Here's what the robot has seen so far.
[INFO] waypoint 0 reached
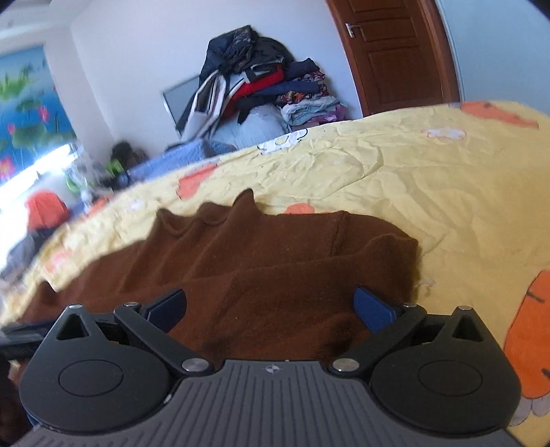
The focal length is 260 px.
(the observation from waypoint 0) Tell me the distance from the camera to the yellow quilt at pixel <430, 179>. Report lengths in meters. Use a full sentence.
The range from the camera to the yellow quilt at pixel <430, 179> is 0.202 m.
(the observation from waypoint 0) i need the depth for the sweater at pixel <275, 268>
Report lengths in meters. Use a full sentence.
Seen from the camera, the sweater at pixel <275, 268> lies at a depth of 0.167 m.
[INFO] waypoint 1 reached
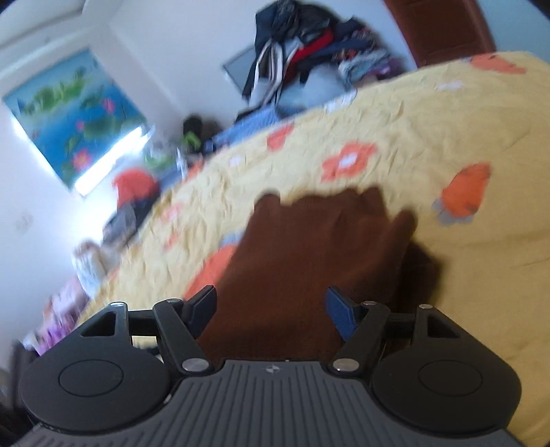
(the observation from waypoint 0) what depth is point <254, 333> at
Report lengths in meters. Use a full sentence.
The distance between the lens and point <254, 333> is 0.134 m.
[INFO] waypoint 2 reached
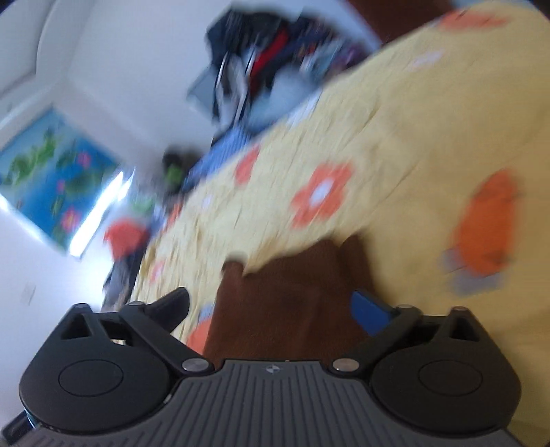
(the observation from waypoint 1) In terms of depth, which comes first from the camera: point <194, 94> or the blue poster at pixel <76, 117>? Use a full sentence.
Of point <194, 94> and the blue poster at pixel <76, 117>, the one in front from the camera's view is the blue poster at pixel <76, 117>.
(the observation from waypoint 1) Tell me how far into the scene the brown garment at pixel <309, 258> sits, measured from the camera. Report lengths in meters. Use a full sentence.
The scene depth at the brown garment at pixel <309, 258> is 0.211 m.
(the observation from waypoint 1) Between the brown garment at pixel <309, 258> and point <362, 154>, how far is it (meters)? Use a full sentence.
The straight-line distance between point <362, 154> and the brown garment at pixel <309, 258> is 0.216 m.
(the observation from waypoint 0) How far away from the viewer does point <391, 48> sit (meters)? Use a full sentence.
The distance from the camera to point <391, 48> is 1.566 m.
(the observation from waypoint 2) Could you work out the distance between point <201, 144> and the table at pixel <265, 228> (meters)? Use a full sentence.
The segment joining point <201, 144> and the table at pixel <265, 228> has a length of 2.556 m.
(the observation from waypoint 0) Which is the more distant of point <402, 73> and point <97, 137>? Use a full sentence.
Given point <402, 73> and point <97, 137>, the farther one from the lens is point <97, 137>.
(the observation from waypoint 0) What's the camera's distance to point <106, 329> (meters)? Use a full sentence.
The estimated depth of point <106, 329> from the camera is 0.074 m.
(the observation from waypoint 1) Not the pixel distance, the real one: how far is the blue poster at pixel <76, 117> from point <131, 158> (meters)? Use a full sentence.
The vector from the blue poster at pixel <76, 117> to point <131, 158> has a length of 0.805 m.
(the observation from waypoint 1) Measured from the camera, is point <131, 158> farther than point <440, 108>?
Yes.
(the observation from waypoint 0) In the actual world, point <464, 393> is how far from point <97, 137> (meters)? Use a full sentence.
A straight line from point <464, 393> to point <97, 137> would be 2.982 m long.
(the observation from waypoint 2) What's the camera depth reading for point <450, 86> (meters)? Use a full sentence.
The distance from the camera to point <450, 86> is 0.207 m.
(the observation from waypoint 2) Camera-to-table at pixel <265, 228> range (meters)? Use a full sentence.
The table at pixel <265, 228> has a depth from the camera of 0.352 m.
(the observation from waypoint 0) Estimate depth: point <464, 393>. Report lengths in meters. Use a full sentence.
The estimated depth of point <464, 393> from the camera is 0.036 m.
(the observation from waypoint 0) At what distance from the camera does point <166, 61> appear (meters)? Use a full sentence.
Measured from the camera, point <166, 61> is 1.820 m away.
